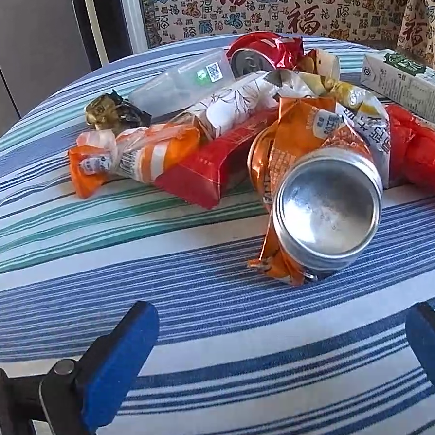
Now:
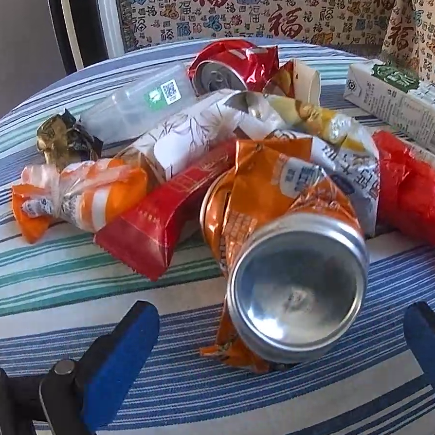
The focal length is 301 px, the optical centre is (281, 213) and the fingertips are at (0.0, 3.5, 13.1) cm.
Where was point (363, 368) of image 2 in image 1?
[383, 287]
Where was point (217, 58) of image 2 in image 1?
[250, 47]
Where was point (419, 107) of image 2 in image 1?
[425, 88]
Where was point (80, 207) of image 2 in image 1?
[139, 159]
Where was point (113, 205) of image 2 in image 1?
[171, 156]
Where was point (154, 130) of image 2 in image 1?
[203, 100]
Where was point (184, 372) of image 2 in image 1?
[230, 290]
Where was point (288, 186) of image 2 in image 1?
[319, 130]
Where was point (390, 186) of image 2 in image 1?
[399, 143]
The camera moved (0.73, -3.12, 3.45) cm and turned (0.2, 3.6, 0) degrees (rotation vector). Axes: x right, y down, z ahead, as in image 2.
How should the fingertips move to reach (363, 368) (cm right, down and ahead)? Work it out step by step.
Match in image 1: (383, 287)
Lens distortion: too large to triangulate
Depth by eye ≈ 12.4 cm
Right of the camera ≈ 3.9 cm
Down from the camera ≈ 7.2 cm
From the fingertips = (right, down, depth) - fingertips = (3.9, 7.2, 12.4) - (0.0, 3.5, 13.1) = (3.9, 3.7, -0.7) cm
If I closed now, would that point be between the fingertips? no
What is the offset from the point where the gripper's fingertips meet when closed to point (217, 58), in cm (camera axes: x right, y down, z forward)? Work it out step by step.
Match in image 1: (250, 47)
Lens distortion: too large to triangulate
Depth by eye ≈ 20.9 cm
Right of the camera ≈ -5.0 cm
Down from the camera ≈ -12.1 cm
From the fingertips = (right, down, depth) - fingertips = (-5.0, -12.1, 20.9) - (0.0, 3.5, 13.1) = (-5.0, -15.6, 7.8) cm
If I closed now, would that point be between the fingertips? no
